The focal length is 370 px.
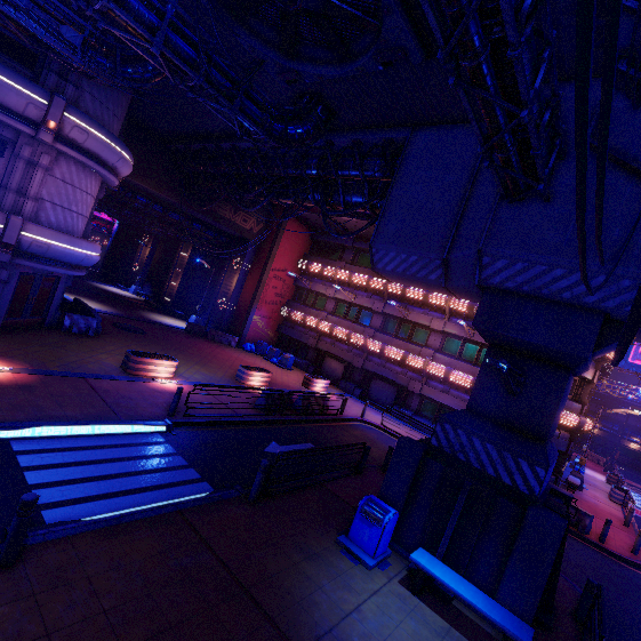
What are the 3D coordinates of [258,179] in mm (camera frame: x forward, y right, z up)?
(21240, -3582, 8200)

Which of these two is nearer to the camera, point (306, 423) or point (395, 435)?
point (306, 423)

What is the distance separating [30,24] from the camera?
35.1 ft

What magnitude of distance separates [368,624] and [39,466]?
768cm

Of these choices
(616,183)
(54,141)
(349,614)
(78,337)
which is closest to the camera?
(349,614)

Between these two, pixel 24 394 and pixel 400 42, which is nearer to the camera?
pixel 400 42

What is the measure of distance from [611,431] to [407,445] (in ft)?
209

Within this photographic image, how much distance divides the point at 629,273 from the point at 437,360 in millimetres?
18319

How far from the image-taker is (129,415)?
1183cm

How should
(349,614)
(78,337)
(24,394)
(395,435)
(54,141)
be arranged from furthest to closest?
(395,435)
(78,337)
(54,141)
(24,394)
(349,614)

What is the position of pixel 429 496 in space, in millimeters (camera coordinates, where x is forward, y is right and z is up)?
(9482, 2811, -4541)

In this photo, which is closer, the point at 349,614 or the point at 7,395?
the point at 349,614

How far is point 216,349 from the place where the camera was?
27.9 m

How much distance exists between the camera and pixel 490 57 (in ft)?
19.4

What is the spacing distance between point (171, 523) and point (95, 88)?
16.7 metres

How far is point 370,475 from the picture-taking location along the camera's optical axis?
1402cm

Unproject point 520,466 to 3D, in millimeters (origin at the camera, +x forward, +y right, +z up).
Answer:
(8757, 4787, -3493)

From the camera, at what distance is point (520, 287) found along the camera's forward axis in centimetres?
929

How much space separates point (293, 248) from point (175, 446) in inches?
970

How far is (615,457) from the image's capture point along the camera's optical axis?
3691 centimetres

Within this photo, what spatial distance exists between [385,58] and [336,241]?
24.2 m

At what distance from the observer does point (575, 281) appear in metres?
8.35

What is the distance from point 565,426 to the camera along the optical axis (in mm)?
21932
